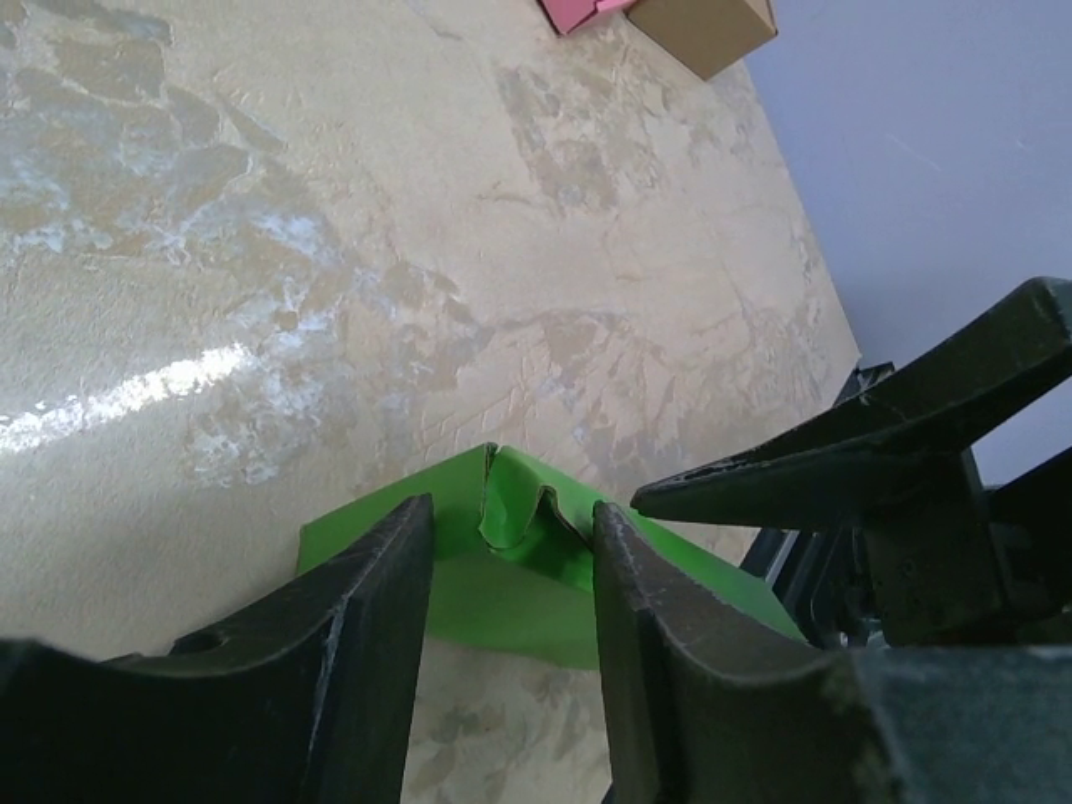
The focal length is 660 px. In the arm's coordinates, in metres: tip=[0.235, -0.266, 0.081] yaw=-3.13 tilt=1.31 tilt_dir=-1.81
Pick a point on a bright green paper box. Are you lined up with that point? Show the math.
Bright green paper box: pixel (511, 582)
Where the gripper would land if lowered straight down: (510, 515)
Gap right in the image ≈ 0.009 m
Gap up in the image ≈ -0.013 m
Image right, in the arm's axes = (cos(yaw), sin(yaw)) = (cos(-3.13), sin(-3.13)) = (-1.000, -0.012)
Image up, in the arm's axes = (-sin(yaw), cos(yaw)) = (0.012, -1.000)
Move = gap right × image right + gap up × image up = 0.009 × (-1.000, -0.012) + (-0.013) × (0.012, -1.000) = (-0.009, 0.013) m
New position = tip + move = (0.235, -0.266) + (-0.009, 0.013) = (0.226, -0.253) m
Distance to move = √((-0.009)² + 0.013²) = 0.016 m
Lined up (within 0.02 m)? 0.016 < 0.02, so yes
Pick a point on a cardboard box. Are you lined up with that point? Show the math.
Cardboard box: pixel (706, 34)
Where the gripper would land if lowered straight down: (510, 515)
Gap right in the image ≈ 0.219 m
Gap up in the image ≈ 0.385 m
Image right, in the arm's axes = (cos(yaw), sin(yaw)) = (cos(-3.13), sin(-3.13)) = (-1.000, -0.012)
Image up, in the arm's axes = (-sin(yaw), cos(yaw)) = (0.012, -1.000)
Move = gap right × image right + gap up × image up = 0.219 × (-1.000, -0.012) + 0.385 × (0.012, -1.000) = (-0.214, -0.388) m
New position = tip + move = (0.235, -0.266) + (-0.214, -0.388) = (0.021, -0.654) m
Distance to move = √((-0.214)² + (-0.388)²) = 0.443 m
Lined up (within 0.02 m)? 0.443 ≥ 0.02, so no
